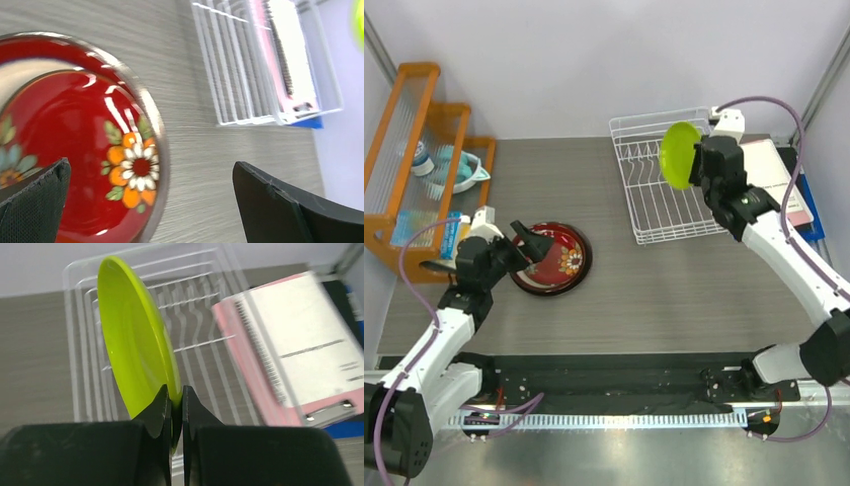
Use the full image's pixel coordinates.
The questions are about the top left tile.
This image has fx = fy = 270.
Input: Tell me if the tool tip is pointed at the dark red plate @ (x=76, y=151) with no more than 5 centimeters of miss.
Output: No.
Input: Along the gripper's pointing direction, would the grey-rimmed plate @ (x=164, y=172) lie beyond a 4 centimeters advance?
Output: Yes.
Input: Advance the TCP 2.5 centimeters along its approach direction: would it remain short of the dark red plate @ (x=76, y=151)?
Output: Yes.
